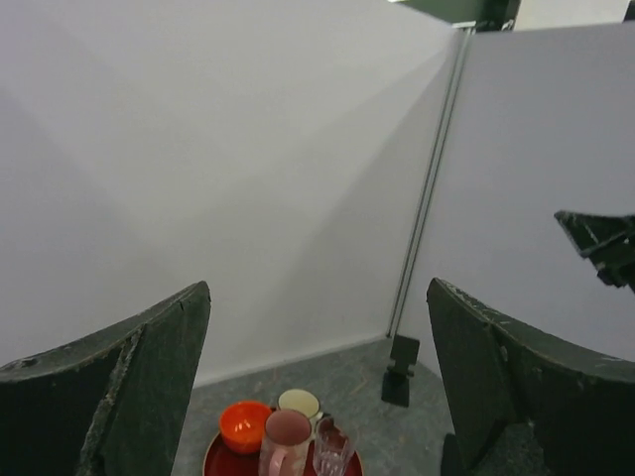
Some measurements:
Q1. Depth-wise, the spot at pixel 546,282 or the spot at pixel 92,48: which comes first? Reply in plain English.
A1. That would be the spot at pixel 92,48.

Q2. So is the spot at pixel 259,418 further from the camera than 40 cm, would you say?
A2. yes

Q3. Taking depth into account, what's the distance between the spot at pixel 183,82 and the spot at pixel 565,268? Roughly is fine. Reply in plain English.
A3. My estimate is 89 cm.

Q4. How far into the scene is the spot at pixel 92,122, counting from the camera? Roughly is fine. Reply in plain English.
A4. 66 cm or so.

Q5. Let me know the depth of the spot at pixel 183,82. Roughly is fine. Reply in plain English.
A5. I'd estimate 72 cm.

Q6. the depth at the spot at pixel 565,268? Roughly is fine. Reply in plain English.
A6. The camera is 86 cm from the spot at pixel 565,268.

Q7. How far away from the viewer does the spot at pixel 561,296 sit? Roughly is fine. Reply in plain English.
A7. The spot at pixel 561,296 sits about 87 cm away.

